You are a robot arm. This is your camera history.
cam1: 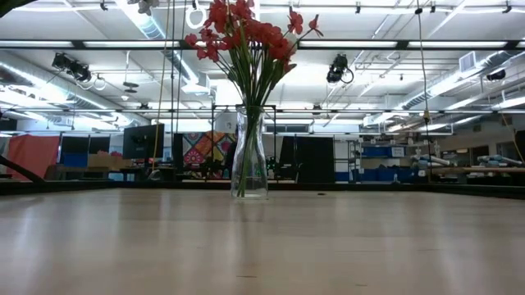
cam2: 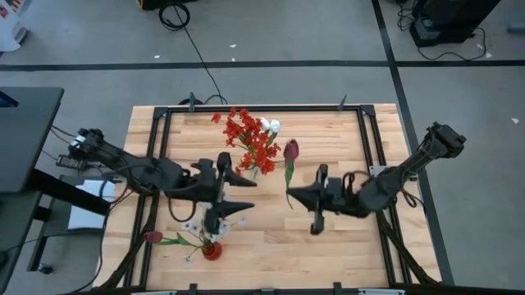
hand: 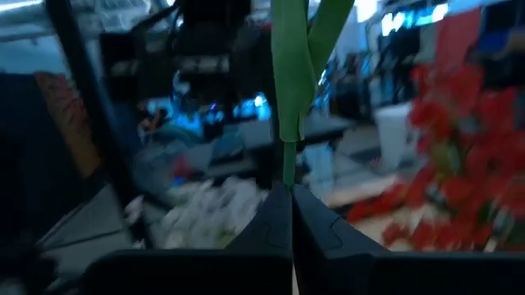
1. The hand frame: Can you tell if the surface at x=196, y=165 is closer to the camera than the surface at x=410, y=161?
Yes.
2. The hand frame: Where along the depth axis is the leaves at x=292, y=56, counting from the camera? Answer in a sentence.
Seen from the camera, the leaves at x=292, y=56 lies at a depth of 0.10 m.
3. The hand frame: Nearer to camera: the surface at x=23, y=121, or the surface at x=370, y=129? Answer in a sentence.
Depth-wise, of the surface at x=23, y=121 and the surface at x=370, y=129, the nearer is the surface at x=23, y=121.
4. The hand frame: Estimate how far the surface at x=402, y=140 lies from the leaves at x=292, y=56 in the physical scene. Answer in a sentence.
The vector from the leaves at x=292, y=56 to the surface at x=402, y=140 has a length of 3.00 m.
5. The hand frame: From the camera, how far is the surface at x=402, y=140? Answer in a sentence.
Relative to the camera, the surface at x=402, y=140 sits at a depth of 2.74 m.
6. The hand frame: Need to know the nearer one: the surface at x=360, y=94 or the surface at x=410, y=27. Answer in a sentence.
Of the surface at x=360, y=94 and the surface at x=410, y=27, the one in front from the camera's view is the surface at x=410, y=27.
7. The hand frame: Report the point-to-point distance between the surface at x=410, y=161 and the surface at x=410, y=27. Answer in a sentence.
The Euclidean distance from the surface at x=410, y=161 to the surface at x=410, y=27 measures 2.50 m.
